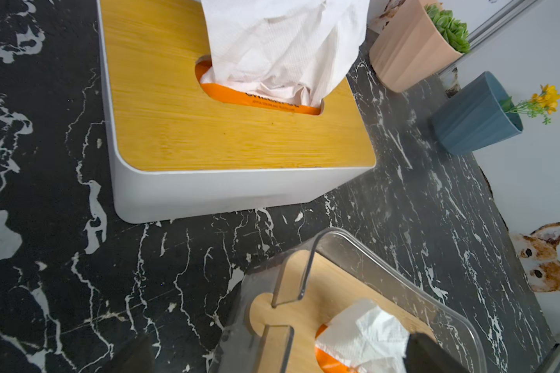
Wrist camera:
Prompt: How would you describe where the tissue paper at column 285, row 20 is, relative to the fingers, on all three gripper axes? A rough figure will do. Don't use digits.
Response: Zero centimetres to the right, eleven centimetres up, thirteen centimetres forward.

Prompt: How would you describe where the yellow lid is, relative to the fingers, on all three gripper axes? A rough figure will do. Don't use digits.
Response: Six centimetres to the left, five centimetres up, eight centimetres forward.

